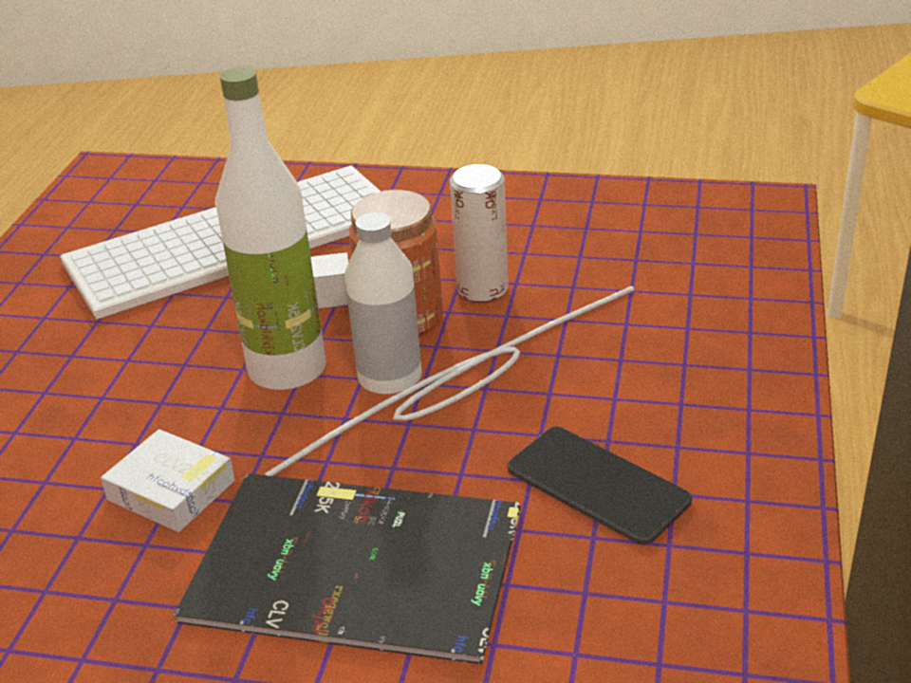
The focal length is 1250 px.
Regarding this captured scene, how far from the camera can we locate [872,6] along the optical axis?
3.54 meters

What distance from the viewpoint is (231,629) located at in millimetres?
935

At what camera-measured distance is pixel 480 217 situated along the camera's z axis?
121.0cm

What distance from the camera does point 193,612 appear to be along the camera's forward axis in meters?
0.94

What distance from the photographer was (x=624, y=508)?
1.01m

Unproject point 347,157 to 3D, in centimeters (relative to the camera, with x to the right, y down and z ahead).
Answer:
(-26.7, -45.5, 308.6)

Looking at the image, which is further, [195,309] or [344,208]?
[344,208]

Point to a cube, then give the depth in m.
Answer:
[330,280], 1.264 m

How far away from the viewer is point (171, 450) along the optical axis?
106.8cm

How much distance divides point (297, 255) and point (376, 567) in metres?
0.30

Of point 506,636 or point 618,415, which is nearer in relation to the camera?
point 506,636

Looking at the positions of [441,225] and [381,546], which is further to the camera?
[441,225]

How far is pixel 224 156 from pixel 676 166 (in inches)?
44.10

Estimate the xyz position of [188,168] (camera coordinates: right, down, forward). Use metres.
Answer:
(-0.333, -0.216, 1.552)

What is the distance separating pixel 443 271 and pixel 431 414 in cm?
23.9

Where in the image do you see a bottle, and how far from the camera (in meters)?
(382, 309), 1.104 meters

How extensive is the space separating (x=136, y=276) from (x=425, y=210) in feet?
1.13

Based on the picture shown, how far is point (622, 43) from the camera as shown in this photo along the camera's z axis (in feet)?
11.72

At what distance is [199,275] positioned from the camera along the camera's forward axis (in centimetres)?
132.2
